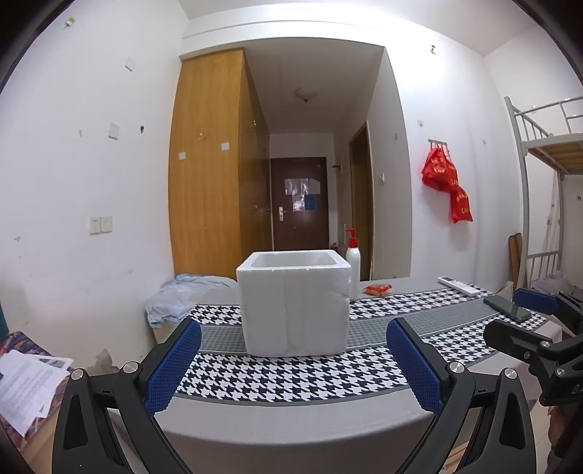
[request] Suppose a toy car drives from the pale blue cloth at <177, 296> straight to the photo's left side. Does it have to cross the middle of the photo?
[reply] no
[request] Pulling the pale blue cloth at <177, 296> toward the side edge of the photo it's farthest from: right or left?
[reply] right
